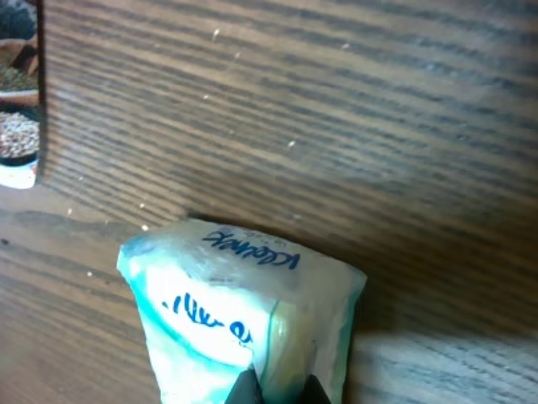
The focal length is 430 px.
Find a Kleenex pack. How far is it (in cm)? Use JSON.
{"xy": [247, 298], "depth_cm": 8.3}
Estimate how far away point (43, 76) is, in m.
0.116
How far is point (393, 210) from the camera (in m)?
0.086
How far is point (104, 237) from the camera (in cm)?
13.5
